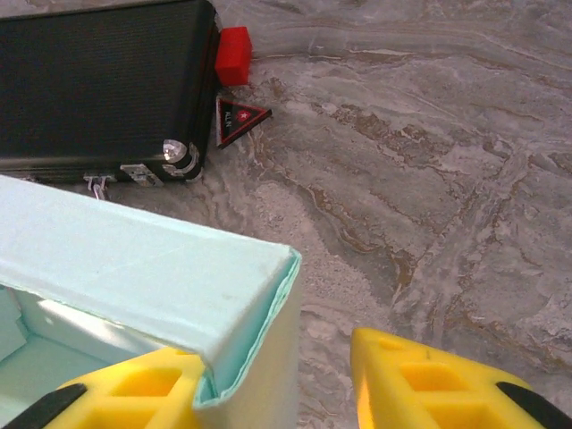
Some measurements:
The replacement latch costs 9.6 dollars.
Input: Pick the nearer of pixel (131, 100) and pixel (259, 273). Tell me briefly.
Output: Of pixel (259, 273) and pixel (131, 100), the one nearer the lens is pixel (259, 273).
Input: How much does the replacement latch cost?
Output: The replacement latch costs 9.6 dollars.
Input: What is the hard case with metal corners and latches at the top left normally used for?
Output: Carrying and protecting items
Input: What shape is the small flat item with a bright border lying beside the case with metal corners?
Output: Triangle
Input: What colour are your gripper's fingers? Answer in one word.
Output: Yellow
